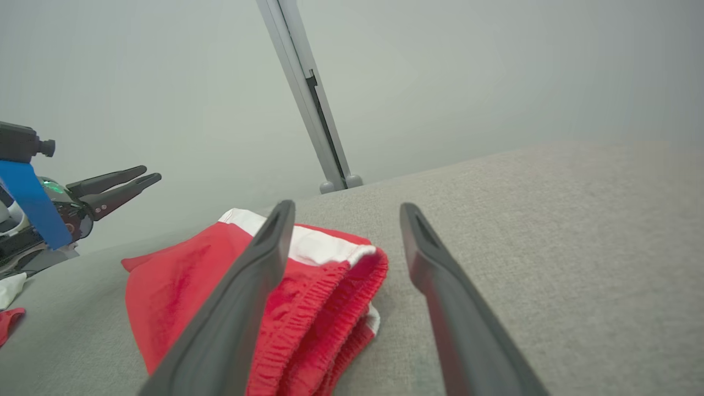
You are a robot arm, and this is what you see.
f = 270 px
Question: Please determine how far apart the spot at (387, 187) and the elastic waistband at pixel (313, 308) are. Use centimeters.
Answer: It's about 22.0 centimeters.

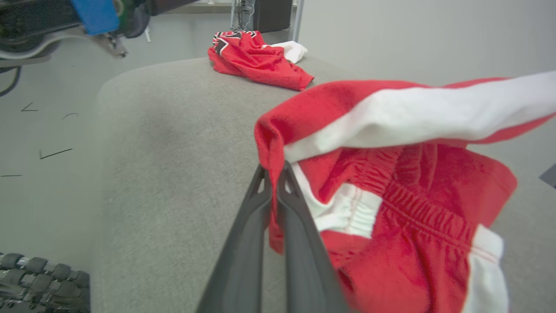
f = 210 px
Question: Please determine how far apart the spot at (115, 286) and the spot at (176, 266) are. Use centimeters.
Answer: It's about 3.7 centimeters.

